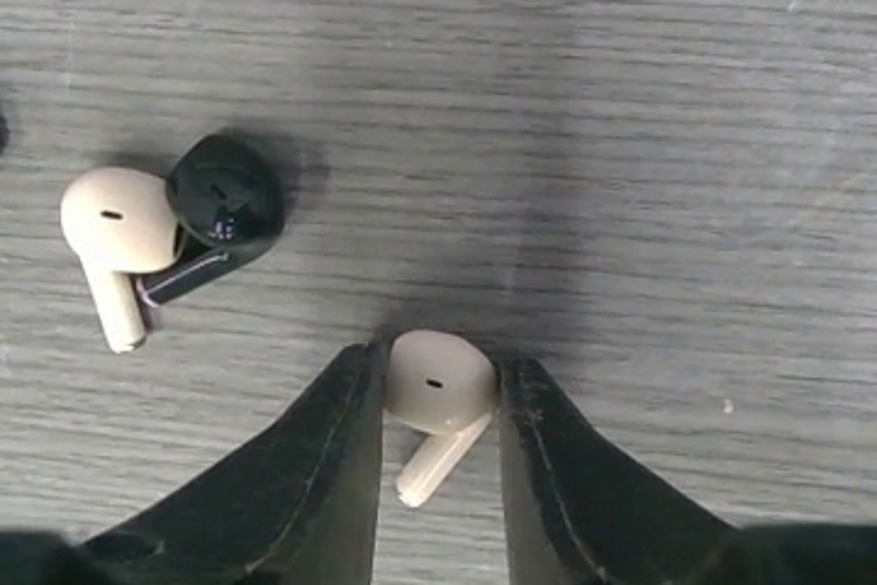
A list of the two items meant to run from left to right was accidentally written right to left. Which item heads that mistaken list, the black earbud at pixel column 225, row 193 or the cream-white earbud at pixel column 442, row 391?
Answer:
the cream-white earbud
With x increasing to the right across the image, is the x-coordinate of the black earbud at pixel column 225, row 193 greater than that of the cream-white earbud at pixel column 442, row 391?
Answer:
no
